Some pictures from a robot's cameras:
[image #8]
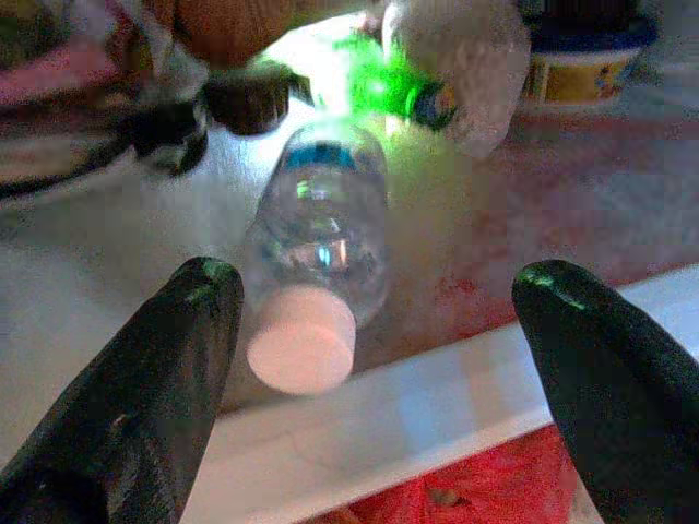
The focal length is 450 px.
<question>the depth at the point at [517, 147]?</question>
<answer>28.9 cm.</answer>
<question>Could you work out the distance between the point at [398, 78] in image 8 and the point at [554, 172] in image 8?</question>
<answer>12.1 cm.</answer>
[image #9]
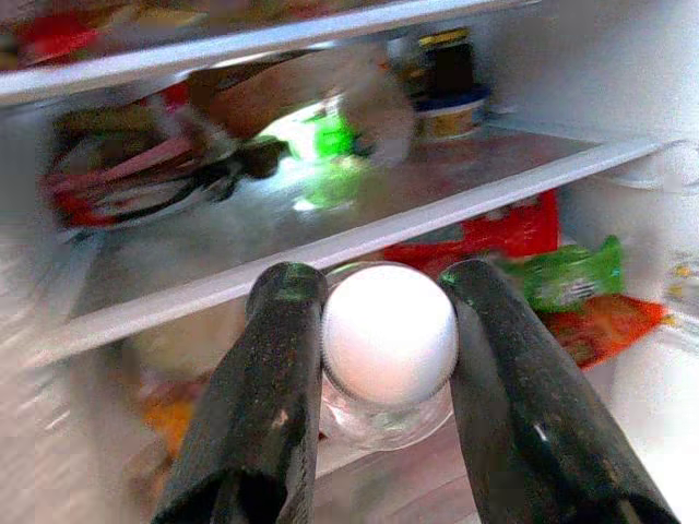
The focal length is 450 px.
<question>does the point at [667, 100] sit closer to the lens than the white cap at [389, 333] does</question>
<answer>No.</answer>
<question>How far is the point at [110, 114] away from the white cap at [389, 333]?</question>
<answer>53.7 cm.</answer>
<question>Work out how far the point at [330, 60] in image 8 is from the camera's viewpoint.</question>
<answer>32.3 cm.</answer>
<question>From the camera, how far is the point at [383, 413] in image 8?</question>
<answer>13.1 cm.</answer>
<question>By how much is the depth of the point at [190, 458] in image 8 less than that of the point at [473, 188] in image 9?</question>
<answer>32.4 cm.</answer>
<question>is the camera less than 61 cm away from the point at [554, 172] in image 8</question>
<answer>Yes.</answer>
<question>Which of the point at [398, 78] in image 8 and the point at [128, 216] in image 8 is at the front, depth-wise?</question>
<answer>The point at [128, 216] in image 8.</answer>
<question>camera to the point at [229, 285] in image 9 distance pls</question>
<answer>31.0 cm.</answer>
